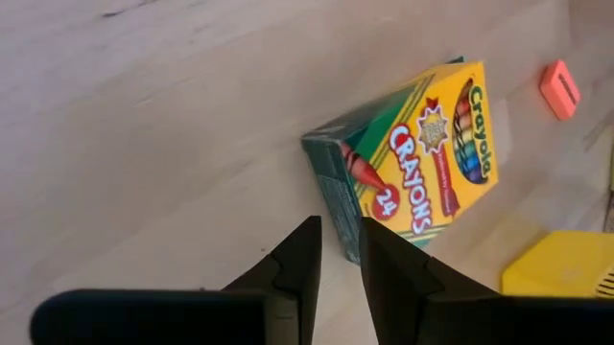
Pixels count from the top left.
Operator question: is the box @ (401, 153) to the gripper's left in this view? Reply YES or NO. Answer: NO.
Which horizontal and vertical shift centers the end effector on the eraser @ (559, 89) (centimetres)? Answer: Right 18.5 centimetres, up 3.7 centimetres.
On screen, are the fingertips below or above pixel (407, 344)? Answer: Above.
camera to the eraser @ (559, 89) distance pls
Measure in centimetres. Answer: 24.1 centimetres.
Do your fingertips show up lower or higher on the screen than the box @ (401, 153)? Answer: Lower.
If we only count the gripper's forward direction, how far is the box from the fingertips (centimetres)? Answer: 3.6 centimetres.
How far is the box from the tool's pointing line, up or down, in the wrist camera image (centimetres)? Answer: Up 1.8 centimetres.
